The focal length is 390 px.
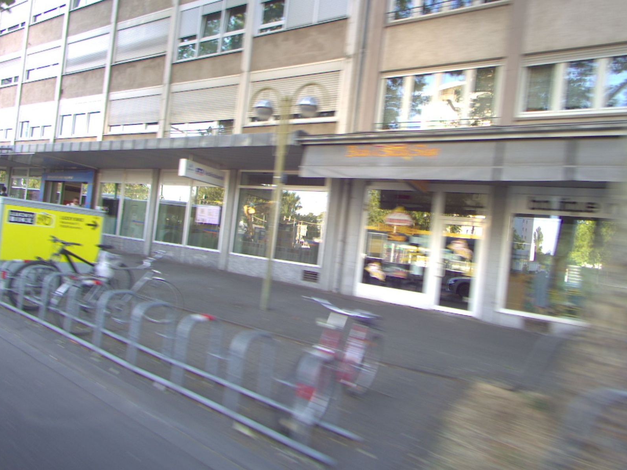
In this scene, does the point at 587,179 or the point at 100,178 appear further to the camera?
the point at 100,178

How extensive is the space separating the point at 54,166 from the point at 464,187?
16.3 m

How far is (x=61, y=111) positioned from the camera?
58.7ft

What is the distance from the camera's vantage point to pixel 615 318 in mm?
2669

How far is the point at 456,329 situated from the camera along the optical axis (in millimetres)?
7265

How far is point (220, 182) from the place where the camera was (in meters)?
11.8

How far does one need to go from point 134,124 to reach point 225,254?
6.95m

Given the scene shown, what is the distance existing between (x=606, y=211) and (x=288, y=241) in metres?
7.77

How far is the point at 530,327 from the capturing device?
7868mm

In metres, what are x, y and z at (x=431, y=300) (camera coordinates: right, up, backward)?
(2.77, -1.49, -8.94)

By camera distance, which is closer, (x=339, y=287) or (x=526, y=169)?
(x=526, y=169)

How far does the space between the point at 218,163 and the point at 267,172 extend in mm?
1476

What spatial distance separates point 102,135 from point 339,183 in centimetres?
1122

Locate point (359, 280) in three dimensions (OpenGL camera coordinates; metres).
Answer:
(1.19, -1.12, -9.91)

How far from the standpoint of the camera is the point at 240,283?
1022 centimetres

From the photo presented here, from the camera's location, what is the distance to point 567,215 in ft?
25.4

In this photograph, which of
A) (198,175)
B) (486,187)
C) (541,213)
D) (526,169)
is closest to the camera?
(526,169)

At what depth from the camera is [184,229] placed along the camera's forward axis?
1339cm

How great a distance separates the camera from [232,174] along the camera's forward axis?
12325 millimetres

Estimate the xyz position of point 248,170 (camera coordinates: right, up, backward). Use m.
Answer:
(-2.01, 1.91, -12.04)

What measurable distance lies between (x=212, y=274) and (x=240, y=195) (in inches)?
103

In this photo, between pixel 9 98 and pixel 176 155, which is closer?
pixel 176 155

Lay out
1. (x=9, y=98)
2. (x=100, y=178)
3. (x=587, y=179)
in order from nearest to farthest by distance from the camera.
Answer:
1. (x=587, y=179)
2. (x=100, y=178)
3. (x=9, y=98)
